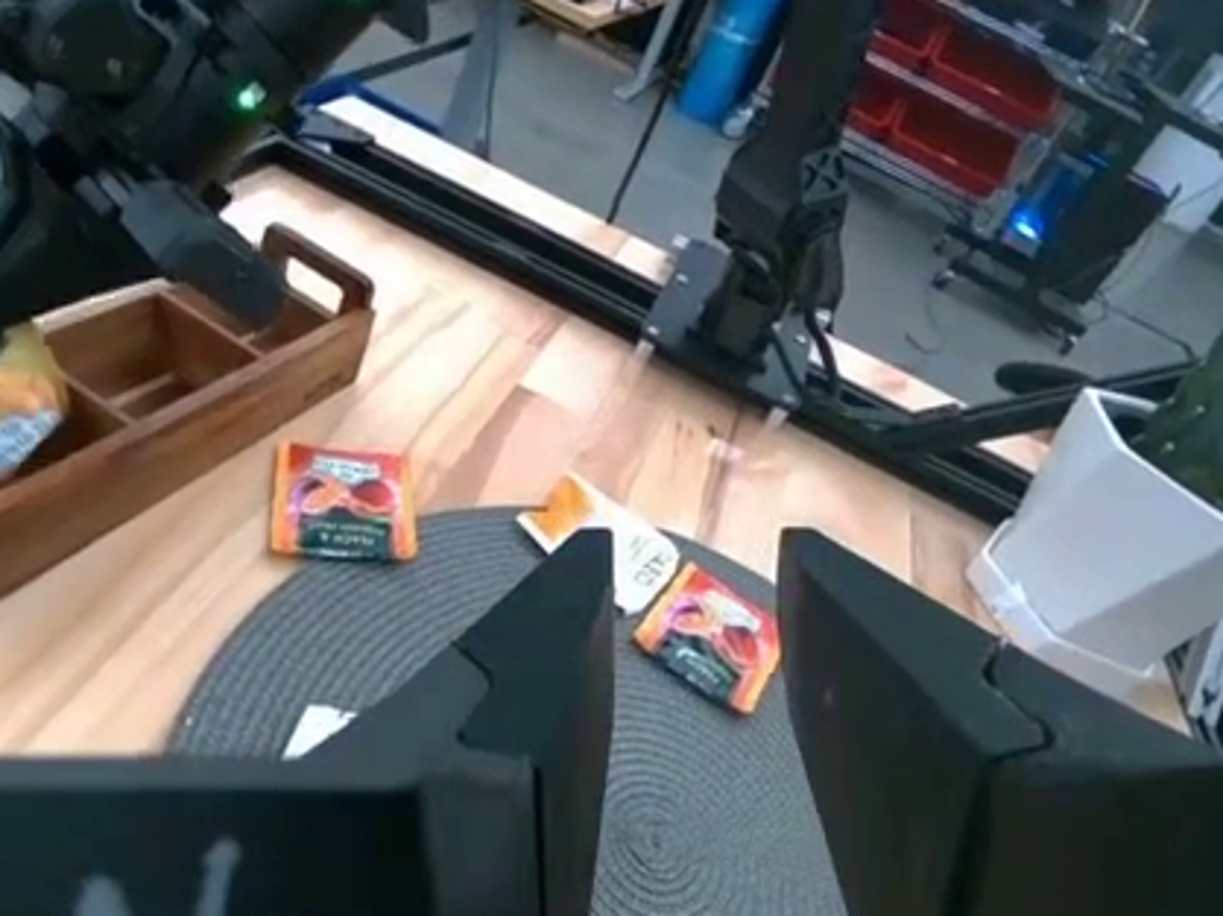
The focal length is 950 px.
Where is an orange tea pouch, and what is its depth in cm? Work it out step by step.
Pixel: (343, 490)
Edges: (273, 501), (414, 501)
Span in pixels = 414 - 273 = 141 px
True span ≈ 6.6 cm
Distance = focal length · true span / span in pixels = 950 · 6.6 / 141 = 44.5 cm
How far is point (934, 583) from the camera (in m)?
0.605
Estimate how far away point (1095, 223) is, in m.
3.831
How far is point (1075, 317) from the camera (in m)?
4.133
